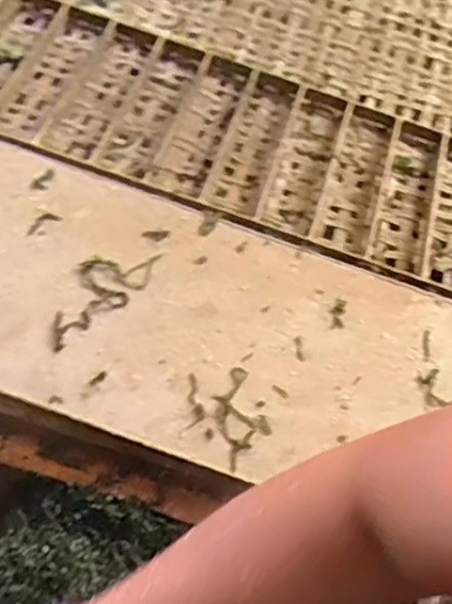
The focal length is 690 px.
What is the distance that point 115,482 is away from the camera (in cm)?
59.1

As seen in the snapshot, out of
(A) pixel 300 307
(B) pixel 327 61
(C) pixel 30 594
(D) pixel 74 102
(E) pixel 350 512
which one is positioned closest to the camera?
(E) pixel 350 512

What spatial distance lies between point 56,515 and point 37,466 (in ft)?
0.148

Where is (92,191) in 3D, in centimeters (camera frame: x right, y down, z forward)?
(-13.0, -10.6, 67.4)

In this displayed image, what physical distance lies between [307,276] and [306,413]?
0.136 meters

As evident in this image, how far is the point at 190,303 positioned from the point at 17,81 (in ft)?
1.114

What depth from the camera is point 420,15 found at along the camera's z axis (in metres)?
0.896

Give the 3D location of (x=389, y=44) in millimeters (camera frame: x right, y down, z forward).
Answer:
(208, -325, 886)

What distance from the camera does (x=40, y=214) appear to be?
65.7cm

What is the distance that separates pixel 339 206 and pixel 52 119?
0.324 m

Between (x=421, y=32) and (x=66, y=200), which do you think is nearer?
(x=66, y=200)

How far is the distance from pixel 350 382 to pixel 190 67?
429 mm

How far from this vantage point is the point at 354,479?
300 mm

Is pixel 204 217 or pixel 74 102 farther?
pixel 74 102

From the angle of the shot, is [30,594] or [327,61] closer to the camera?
[30,594]

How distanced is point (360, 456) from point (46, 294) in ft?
1.290

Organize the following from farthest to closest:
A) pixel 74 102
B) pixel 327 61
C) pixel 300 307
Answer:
pixel 327 61, pixel 74 102, pixel 300 307

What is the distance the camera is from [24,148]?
2.251ft

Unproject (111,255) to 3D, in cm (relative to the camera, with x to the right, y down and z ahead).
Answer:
(-10.7, -4.3, 64.8)

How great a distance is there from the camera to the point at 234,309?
0.638 meters

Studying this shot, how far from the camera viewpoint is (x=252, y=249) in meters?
0.671

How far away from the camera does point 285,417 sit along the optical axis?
0.597 meters

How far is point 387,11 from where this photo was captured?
0.899 m
